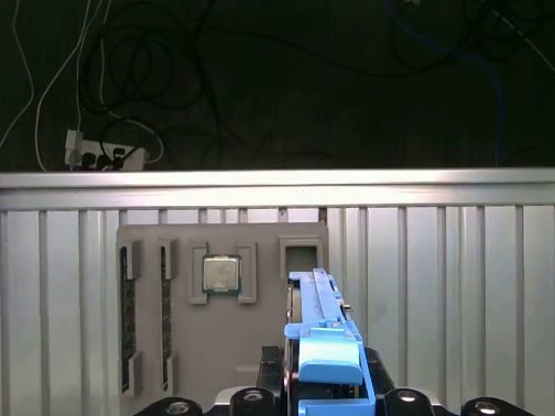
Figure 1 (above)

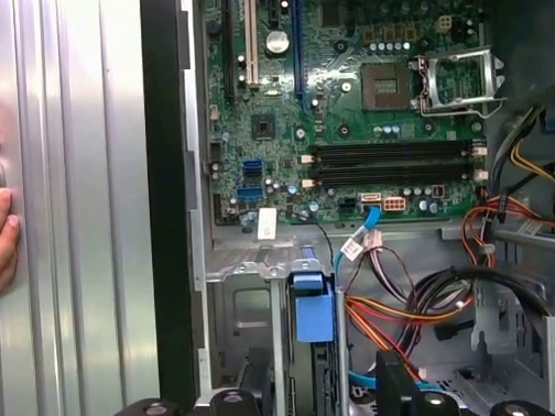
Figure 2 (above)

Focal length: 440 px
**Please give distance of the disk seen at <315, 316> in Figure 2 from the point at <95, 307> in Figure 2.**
26 centimeters

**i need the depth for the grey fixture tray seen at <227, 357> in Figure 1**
43 centimeters

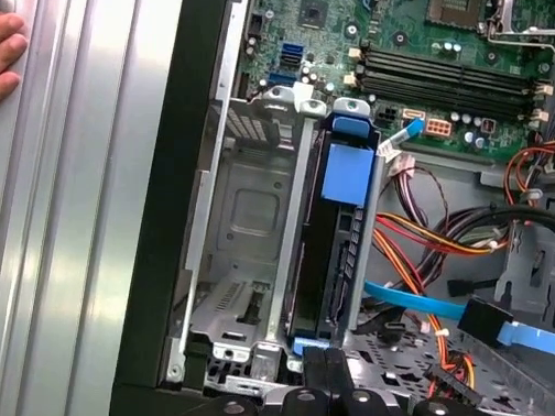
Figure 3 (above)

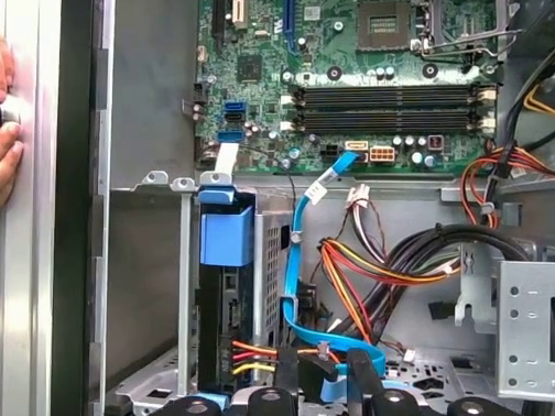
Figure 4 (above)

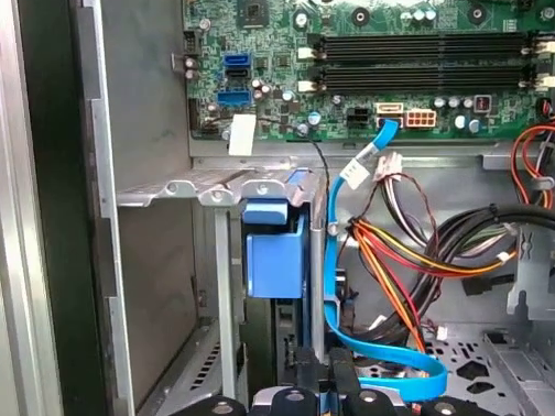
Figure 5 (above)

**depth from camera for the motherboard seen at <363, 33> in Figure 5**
28 centimeters

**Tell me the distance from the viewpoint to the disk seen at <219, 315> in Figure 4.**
23 centimeters

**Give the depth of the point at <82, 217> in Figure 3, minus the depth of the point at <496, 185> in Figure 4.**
6 centimeters

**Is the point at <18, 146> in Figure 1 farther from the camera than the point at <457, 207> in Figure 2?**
Yes

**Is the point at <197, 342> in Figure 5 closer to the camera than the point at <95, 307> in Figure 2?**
Yes

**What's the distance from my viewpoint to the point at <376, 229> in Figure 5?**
26 centimeters

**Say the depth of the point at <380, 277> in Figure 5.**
25 centimeters

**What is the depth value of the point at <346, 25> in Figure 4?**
35 centimeters

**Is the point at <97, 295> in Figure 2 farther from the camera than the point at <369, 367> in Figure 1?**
Yes

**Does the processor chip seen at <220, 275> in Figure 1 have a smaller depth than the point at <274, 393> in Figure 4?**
No

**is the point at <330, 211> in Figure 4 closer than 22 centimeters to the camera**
No

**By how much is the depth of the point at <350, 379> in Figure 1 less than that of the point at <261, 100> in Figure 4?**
24 centimeters

